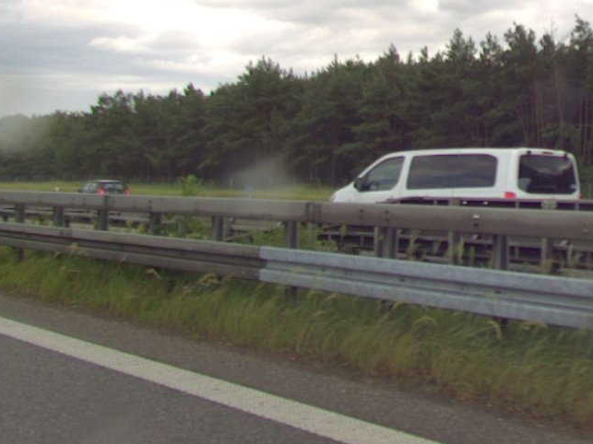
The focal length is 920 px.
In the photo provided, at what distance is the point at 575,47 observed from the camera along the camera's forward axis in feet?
203

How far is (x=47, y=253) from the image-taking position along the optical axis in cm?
1216

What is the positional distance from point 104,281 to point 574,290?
5.20 m

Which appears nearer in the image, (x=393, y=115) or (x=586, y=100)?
(x=586, y=100)

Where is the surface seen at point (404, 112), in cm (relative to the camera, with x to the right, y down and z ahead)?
(908, -883, 7654)

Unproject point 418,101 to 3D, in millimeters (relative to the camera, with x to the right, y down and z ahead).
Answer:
(9457, -9008, 70582)

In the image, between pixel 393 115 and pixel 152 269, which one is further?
pixel 393 115

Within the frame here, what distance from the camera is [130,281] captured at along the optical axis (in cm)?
1109

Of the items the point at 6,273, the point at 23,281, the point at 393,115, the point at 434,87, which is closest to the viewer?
the point at 23,281

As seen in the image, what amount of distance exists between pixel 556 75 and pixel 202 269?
181 ft

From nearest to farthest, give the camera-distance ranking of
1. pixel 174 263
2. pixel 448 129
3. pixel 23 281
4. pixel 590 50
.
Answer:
pixel 174 263
pixel 23 281
pixel 590 50
pixel 448 129

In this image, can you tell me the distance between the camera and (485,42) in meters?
71.6

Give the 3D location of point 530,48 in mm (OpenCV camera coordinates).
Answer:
(16093, -11694, 61568)

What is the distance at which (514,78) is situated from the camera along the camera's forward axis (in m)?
63.4

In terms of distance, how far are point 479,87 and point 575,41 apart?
10114 millimetres

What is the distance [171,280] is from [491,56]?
2514 inches

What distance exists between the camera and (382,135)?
3051 inches

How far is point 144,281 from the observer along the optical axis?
11.3 m

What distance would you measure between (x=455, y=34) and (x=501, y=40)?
750 cm

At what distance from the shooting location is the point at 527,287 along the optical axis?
9.81 meters

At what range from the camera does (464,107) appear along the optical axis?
64.5 meters

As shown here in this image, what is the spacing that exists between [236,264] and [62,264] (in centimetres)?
388

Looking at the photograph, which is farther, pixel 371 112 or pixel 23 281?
pixel 371 112
